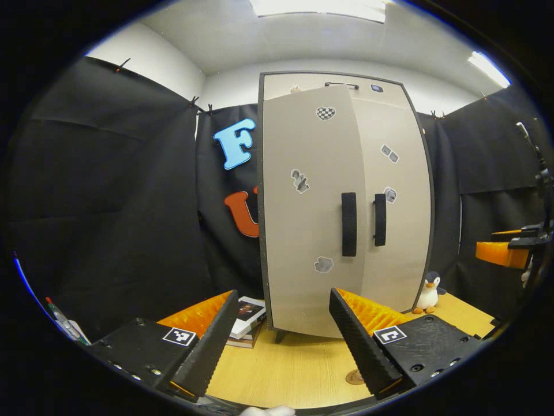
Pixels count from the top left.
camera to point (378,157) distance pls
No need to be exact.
Roughly 14 inches from the viewpoint.
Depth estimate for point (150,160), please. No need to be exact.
Somewhere near 27 inches.
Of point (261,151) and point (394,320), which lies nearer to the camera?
It's point (394,320).
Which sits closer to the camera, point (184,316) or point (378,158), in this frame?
Point (184,316) is the nearer one.
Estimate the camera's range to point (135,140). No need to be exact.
That's 23 inches.
